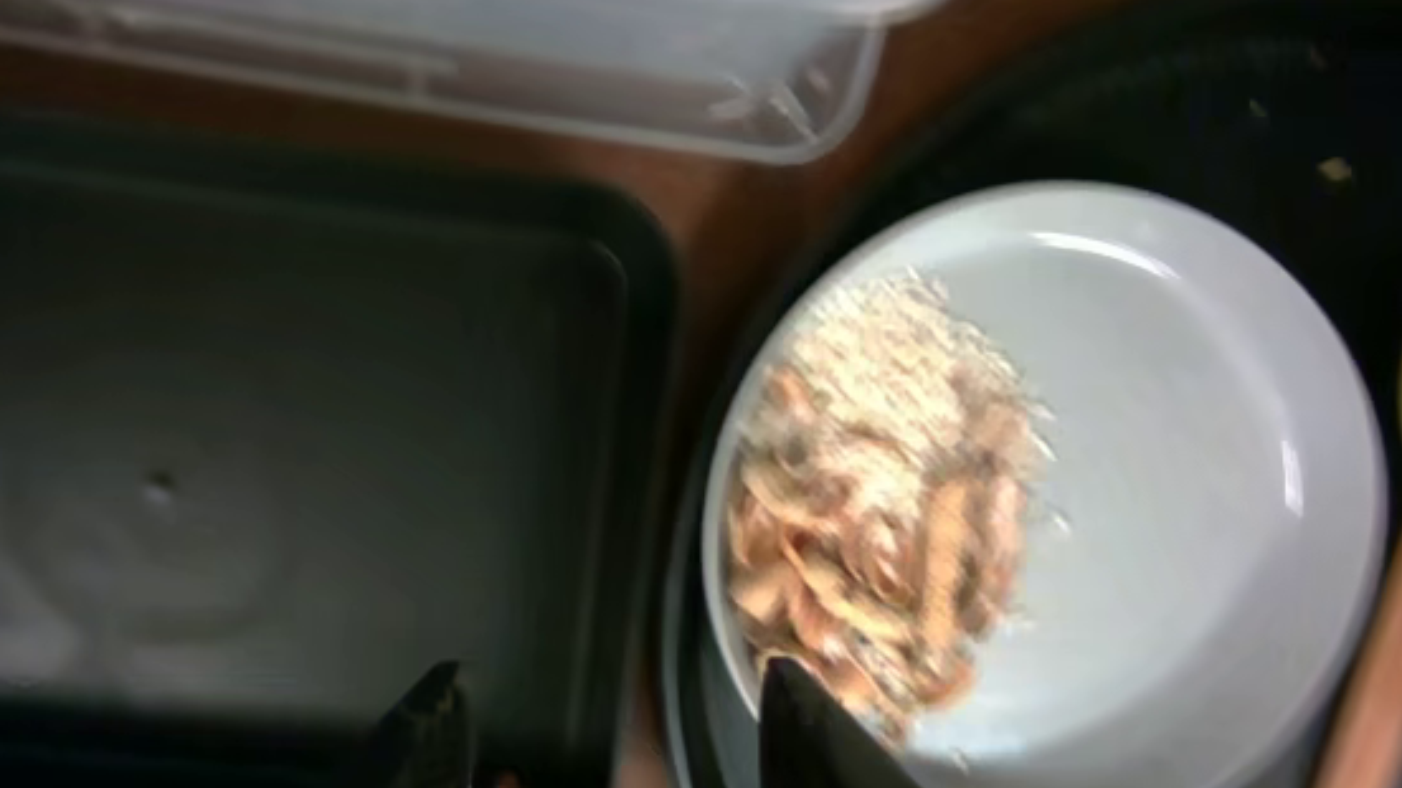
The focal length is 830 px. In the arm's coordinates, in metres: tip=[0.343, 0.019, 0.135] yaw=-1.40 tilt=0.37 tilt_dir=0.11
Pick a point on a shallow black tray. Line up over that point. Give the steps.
Shallow black tray: at (193, 464)
Where the gripper would land: (609, 488)
Error right in the picture ≈ -0.117 m
Error up in the picture ≈ 0.007 m
Picture right, in the arm's axes = (cos(yaw), sin(yaw)) = (cos(-1.40), sin(-1.40)) = (0.170, -0.985)
Picture up, in the arm's axes = (-sin(yaw), cos(yaw)) = (0.985, 0.170)
Move = error right × picture right + error up × picture up = -0.117 × (0.170, -0.985) + 0.007 × (0.985, 0.170) = (-0.013, 0.116) m
New position = tip + move = (0.343, 0.019) + (-0.013, 0.116) = (0.330, 0.135) m
Distance to move = √((-0.013)² + 0.116²) = 0.117 m
Already lined up (within 0.02 m)? 0.117 ≥ 0.02, so no
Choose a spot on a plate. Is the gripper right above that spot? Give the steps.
Plate: at (1180, 464)
Where the gripper would land: (609, 488)
Error right in the picture ≈ 0.167 m
Error up in the picture ≈ 0.008 m
Picture right, in the arm's axes = (cos(yaw), sin(yaw)) = (cos(-1.40), sin(-1.40)) = (0.170, -0.985)
Picture up, in the arm's axes = (-sin(yaw), cos(yaw)) = (0.985, 0.170)
Move = error right × picture right + error up × picture up = 0.167 × (0.170, -0.985) + 0.008 × (0.985, 0.170) = (0.036, -0.163) m
New position = tip + move = (0.343, 0.019) + (0.036, -0.163) = (0.379, -0.144) m
Distance to move = √(0.036² + (-0.163)²) = 0.167 m
Lined up (within 0.02 m)? 0.167 ≥ 0.02, so no
